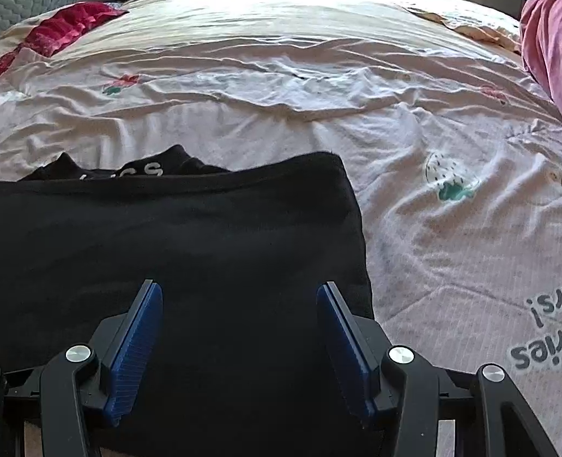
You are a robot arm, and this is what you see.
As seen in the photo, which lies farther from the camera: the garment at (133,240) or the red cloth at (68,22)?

The red cloth.

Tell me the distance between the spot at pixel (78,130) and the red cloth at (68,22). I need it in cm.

~77.6 centimeters.

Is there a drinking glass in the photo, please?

No, there is no drinking glass to be seen.

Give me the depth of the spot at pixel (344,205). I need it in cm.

~22.8 centimeters.

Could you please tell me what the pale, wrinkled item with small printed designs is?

It appears to be a bedsheet or a similar spread-out cloth.

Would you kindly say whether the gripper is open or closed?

The gripper is open, with a clear gap between its two fingers.

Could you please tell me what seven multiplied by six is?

Seven multiplied by six is forty-two.

